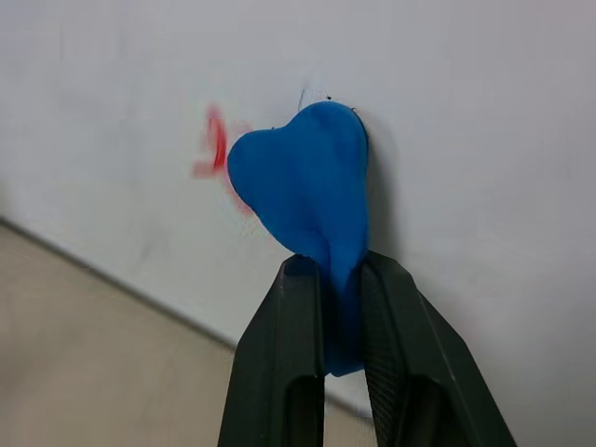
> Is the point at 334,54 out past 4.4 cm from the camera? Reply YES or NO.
YES.
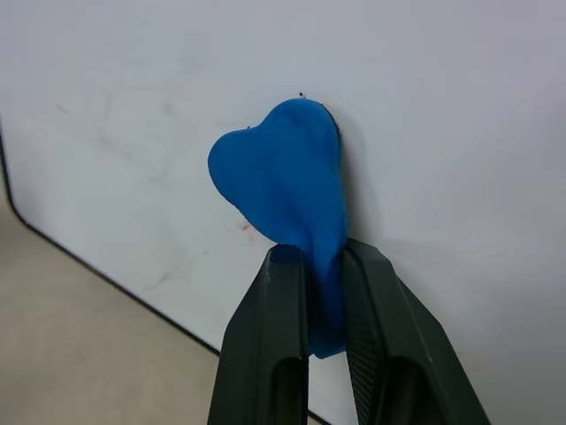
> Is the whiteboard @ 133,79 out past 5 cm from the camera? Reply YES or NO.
YES.
